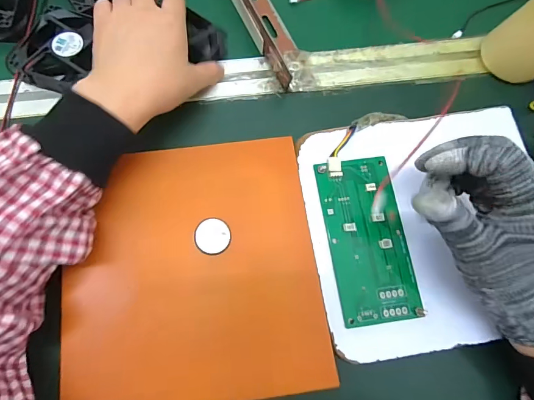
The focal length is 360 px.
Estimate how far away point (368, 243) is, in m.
0.292
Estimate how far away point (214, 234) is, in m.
0.287
